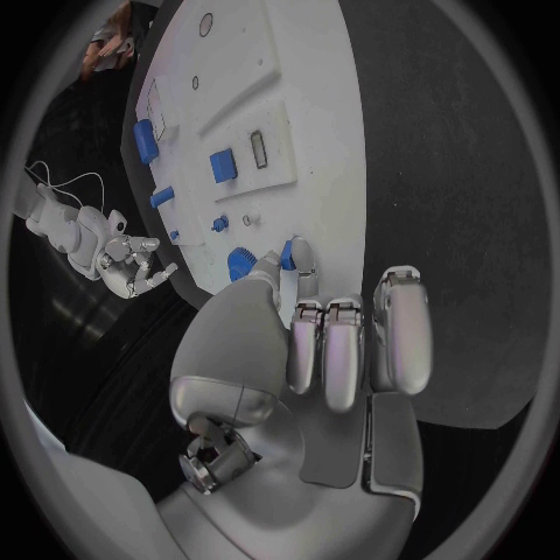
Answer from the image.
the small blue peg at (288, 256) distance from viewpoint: 13.0 centimeters
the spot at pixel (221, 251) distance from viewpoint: 22.9 centimeters
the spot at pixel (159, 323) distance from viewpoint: 116.6 centimeters
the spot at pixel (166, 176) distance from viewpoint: 19.4 centimeters
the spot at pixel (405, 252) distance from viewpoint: 9.8 centimeters
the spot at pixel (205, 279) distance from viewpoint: 32.2 centimeters
